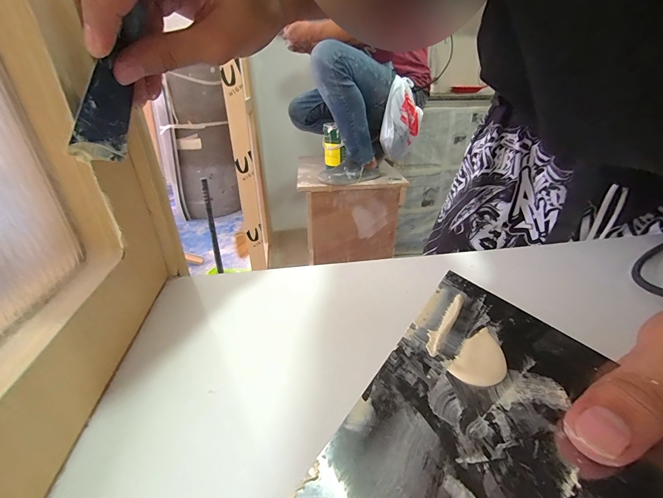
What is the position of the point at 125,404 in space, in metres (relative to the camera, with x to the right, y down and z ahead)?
(-0.111, 0.084, 0.161)

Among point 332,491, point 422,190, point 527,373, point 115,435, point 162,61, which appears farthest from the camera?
point 422,190

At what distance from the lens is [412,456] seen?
8.5 centimetres

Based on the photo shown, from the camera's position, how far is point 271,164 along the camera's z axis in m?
2.121

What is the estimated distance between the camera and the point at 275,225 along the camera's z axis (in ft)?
7.907

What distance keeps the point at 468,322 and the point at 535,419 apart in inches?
1.81

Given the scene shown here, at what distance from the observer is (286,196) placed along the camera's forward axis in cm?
219.4

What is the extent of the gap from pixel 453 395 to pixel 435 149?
1783mm

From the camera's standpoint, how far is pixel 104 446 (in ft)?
0.472

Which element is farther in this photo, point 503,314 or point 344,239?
point 344,239

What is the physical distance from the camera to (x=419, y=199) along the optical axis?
180.5 centimetres

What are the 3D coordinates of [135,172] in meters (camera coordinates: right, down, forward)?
(-0.143, -0.056, 0.217)

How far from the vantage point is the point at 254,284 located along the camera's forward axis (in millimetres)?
259

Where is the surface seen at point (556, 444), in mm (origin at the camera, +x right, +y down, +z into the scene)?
(73, 63, 96)

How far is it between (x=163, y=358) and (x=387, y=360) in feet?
0.491

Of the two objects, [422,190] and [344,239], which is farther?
[422,190]

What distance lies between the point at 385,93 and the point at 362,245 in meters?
0.635

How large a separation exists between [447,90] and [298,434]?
2433 millimetres

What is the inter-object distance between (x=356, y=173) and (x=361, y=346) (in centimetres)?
111.0

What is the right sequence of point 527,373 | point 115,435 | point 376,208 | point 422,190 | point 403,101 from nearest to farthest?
1. point 527,373
2. point 115,435
3. point 403,101
4. point 376,208
5. point 422,190

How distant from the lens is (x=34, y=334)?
0.442 ft

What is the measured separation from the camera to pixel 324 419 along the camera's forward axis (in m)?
0.157
